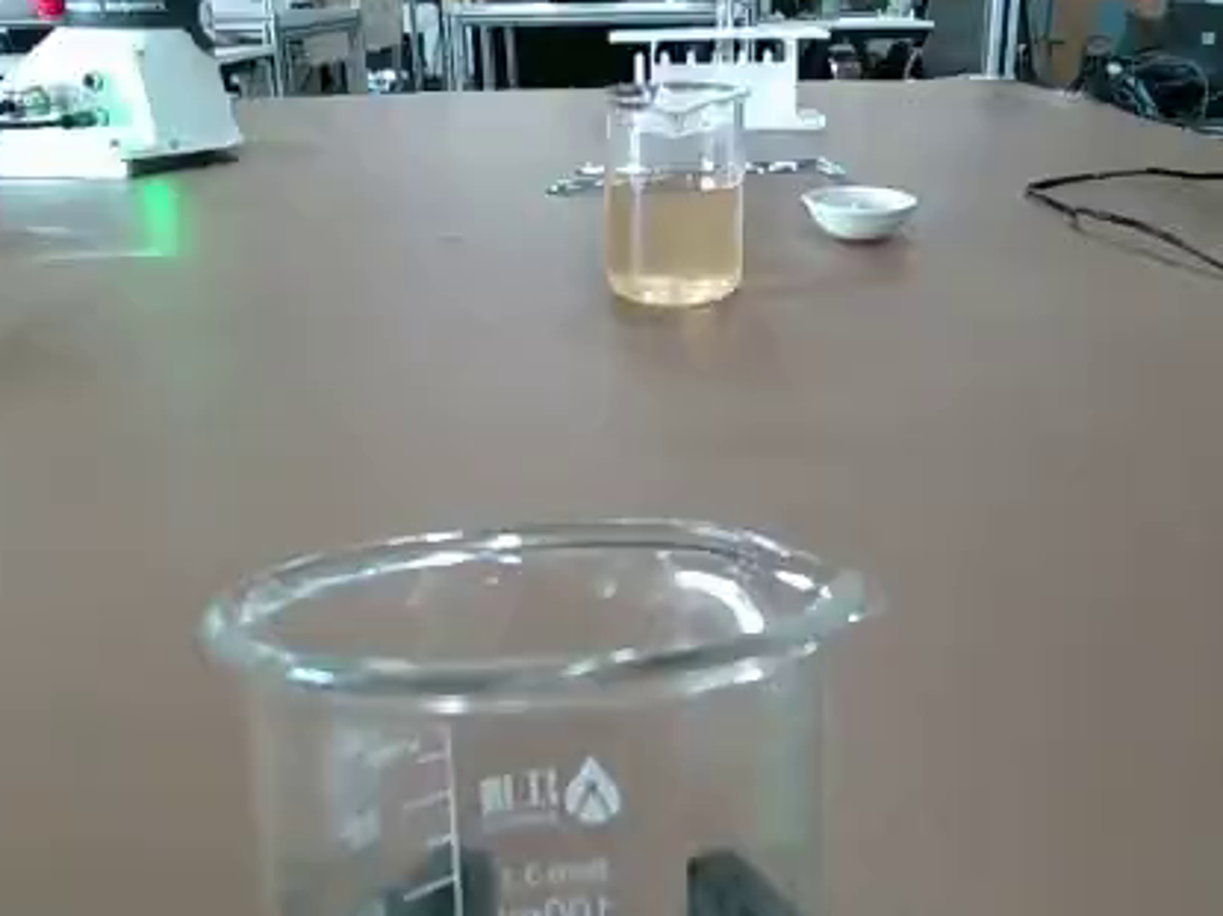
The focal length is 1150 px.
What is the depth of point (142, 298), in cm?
60.1
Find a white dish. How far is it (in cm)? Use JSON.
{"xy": [856, 213], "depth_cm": 66.9}
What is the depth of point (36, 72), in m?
0.964
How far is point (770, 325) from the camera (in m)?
0.534
